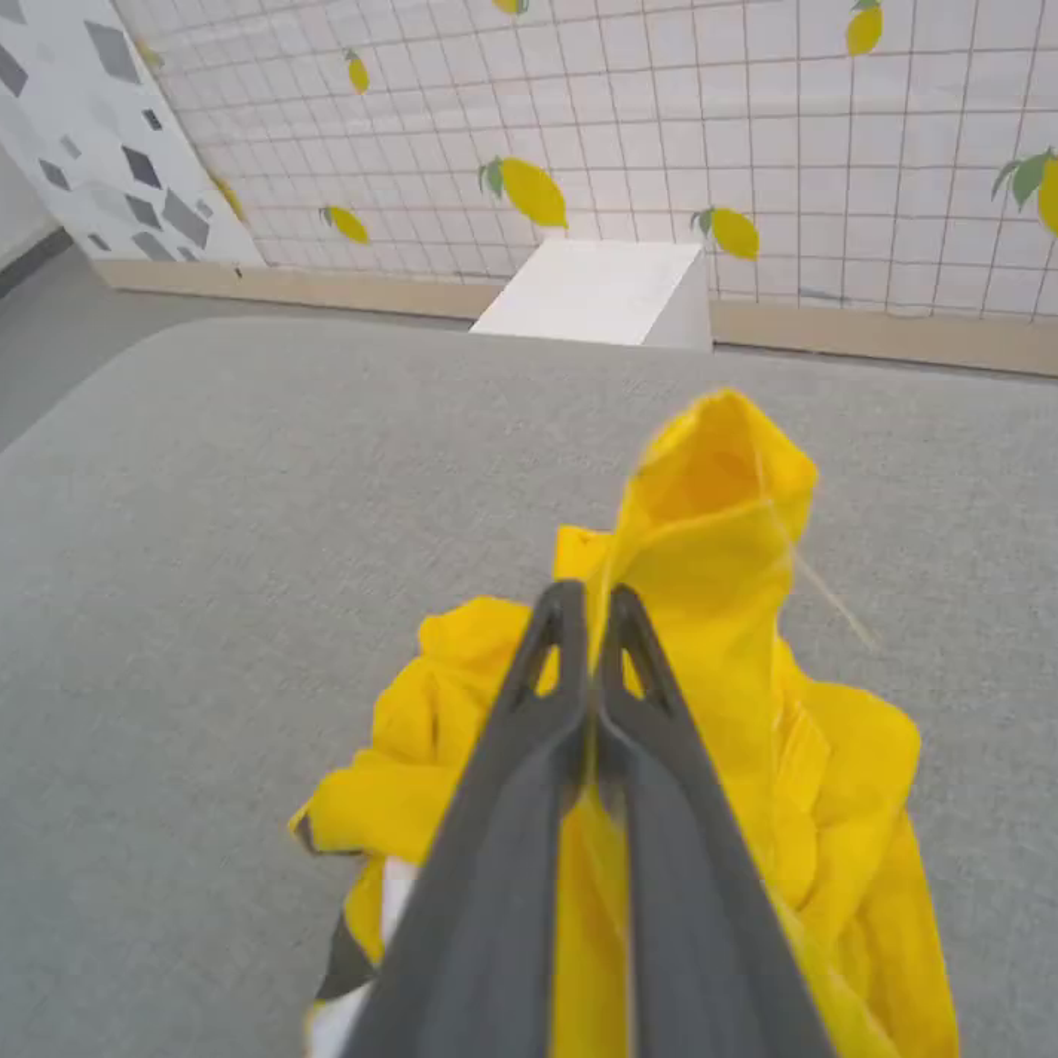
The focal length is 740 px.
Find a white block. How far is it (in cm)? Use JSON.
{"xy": [599, 291], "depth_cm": 85.3}
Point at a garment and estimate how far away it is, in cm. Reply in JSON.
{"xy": [810, 745], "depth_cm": 21.5}
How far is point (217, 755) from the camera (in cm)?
28.6
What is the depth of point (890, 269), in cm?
79.7
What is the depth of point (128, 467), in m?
0.443
